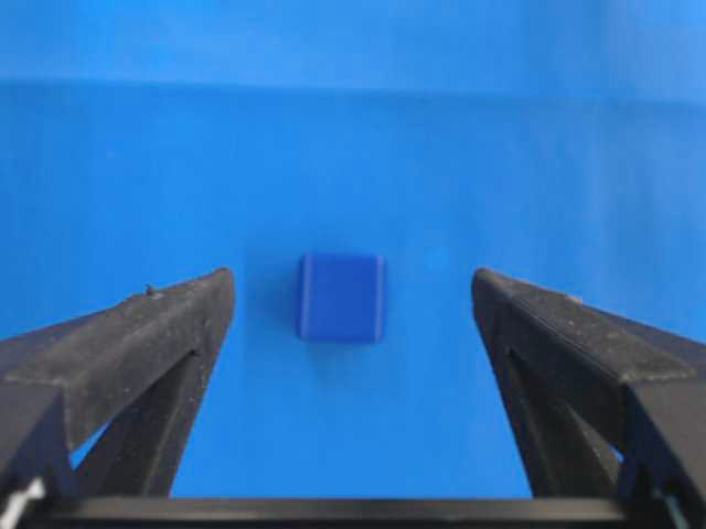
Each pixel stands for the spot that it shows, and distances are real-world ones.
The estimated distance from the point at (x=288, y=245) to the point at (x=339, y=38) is four inches.
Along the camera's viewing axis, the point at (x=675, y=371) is four inches out.
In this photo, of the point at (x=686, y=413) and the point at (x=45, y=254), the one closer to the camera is the point at (x=686, y=413).
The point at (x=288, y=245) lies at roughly fourteen inches from the camera.
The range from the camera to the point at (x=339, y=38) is fourteen inches.
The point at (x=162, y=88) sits fourteen inches from the camera.
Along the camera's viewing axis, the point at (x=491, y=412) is fourteen inches out.
